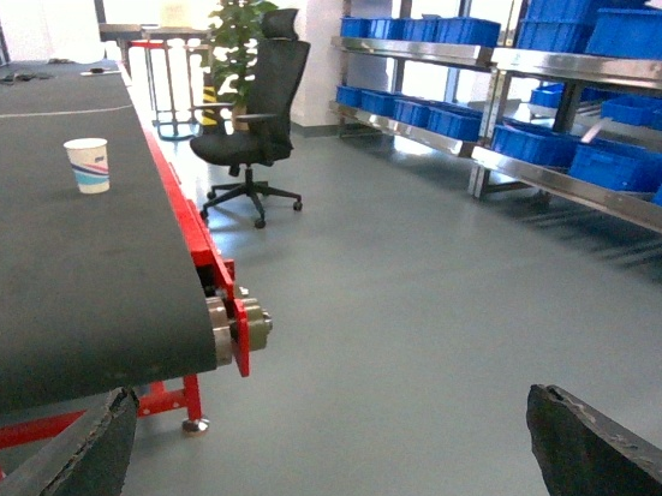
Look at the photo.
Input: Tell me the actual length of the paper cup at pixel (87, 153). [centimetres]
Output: Around 9.8 centimetres
